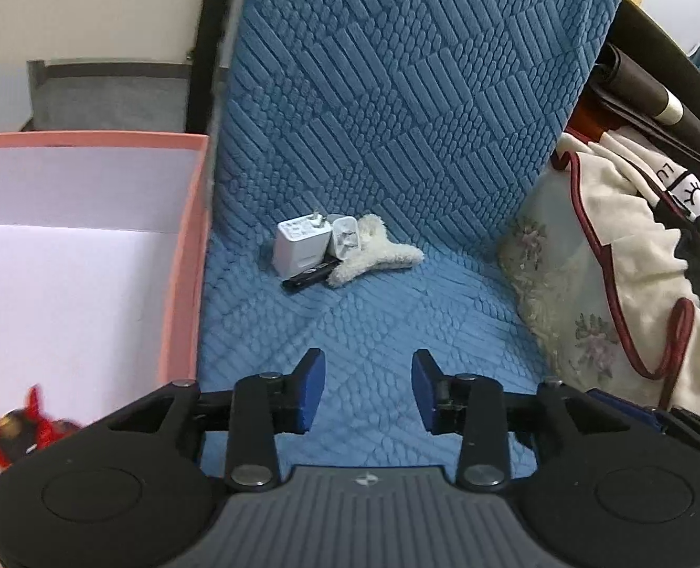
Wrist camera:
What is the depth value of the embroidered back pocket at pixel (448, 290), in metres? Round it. This image doesn't seem to have an embroidered back pocket in it.
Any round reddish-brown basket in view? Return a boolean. false
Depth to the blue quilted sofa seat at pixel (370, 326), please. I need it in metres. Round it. 0.38 m
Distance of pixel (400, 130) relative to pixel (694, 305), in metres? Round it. 0.33 m
